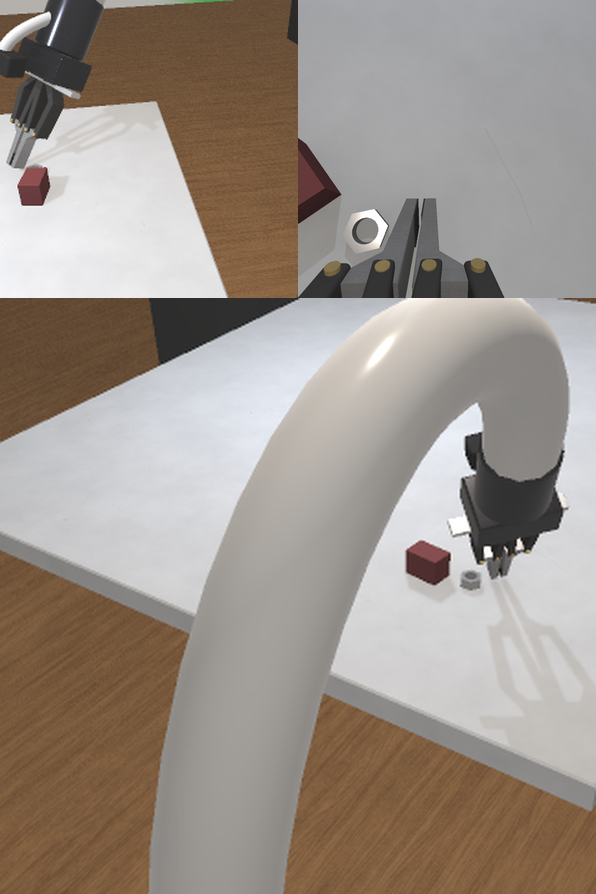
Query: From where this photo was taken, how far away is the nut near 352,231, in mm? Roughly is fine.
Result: 111 mm
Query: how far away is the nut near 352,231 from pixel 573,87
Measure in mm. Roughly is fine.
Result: 188 mm
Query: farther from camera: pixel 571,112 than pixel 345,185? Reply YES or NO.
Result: YES
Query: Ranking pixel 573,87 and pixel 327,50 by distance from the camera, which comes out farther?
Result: pixel 573,87
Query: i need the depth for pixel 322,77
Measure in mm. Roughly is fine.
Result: 143 mm
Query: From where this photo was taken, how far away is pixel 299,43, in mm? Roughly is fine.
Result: 147 mm
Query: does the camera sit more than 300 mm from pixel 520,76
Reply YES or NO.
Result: NO
